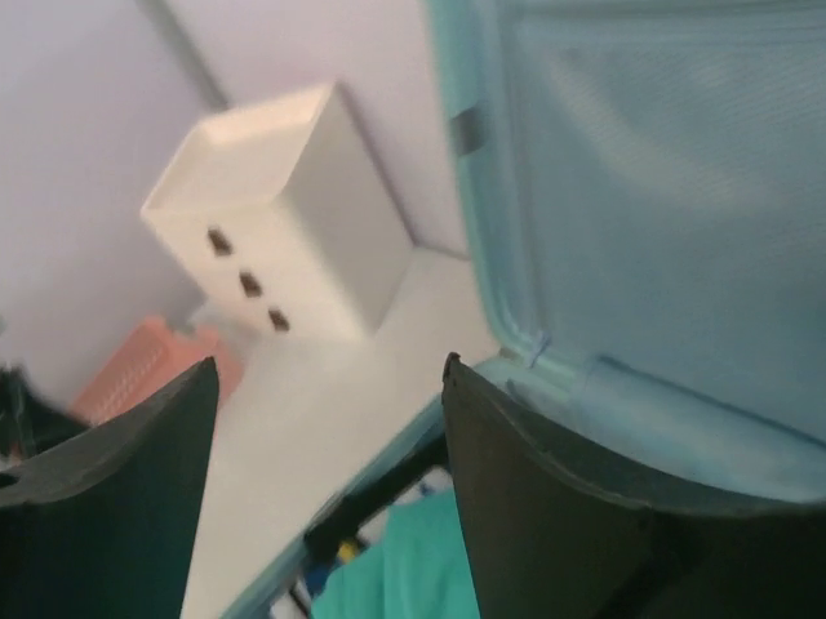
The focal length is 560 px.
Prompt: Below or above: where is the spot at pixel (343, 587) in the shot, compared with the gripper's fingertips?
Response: below

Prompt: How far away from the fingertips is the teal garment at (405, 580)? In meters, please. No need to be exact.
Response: 0.28 meters

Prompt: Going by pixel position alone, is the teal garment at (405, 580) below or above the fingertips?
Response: below

